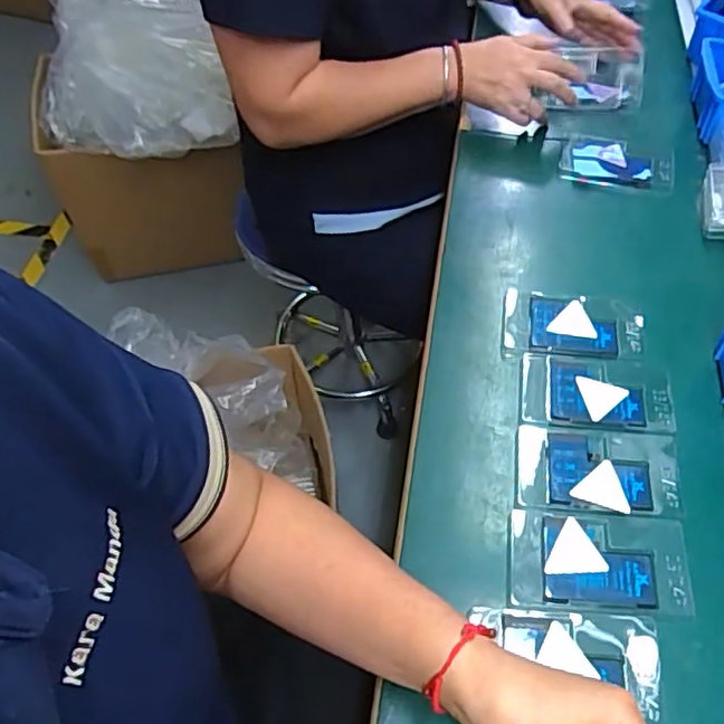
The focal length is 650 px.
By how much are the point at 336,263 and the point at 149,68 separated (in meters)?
0.61

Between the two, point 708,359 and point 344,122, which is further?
point 344,122

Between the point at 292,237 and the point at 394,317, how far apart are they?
177 millimetres

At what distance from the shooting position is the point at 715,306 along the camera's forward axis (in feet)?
1.92

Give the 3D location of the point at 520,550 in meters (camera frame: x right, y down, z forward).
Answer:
(0.116, 0.137, 0.453)

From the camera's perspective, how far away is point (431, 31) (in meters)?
0.72

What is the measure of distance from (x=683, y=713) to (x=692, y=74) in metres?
0.79

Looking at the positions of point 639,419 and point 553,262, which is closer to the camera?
point 639,419

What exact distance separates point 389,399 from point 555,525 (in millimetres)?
891

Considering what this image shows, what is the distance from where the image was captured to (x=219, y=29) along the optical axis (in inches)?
27.12

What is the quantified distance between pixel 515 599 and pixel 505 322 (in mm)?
248

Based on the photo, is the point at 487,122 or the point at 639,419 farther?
the point at 487,122

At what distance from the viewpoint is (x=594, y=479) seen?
0.47 m

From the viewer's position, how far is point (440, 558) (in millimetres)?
464

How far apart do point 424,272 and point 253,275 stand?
88.2 cm

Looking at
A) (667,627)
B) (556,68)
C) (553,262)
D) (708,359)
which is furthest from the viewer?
(556,68)

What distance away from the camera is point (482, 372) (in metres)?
0.56

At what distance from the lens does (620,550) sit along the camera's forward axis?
44.1 centimetres

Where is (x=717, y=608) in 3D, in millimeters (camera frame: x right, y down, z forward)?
(250, 173, 417)

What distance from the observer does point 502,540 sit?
0.46 metres

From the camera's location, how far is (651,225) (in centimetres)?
66.4

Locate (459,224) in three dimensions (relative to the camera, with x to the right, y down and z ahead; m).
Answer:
(0.108, -0.147, 0.694)

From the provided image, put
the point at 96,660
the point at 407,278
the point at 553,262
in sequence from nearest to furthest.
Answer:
the point at 96,660
the point at 553,262
the point at 407,278
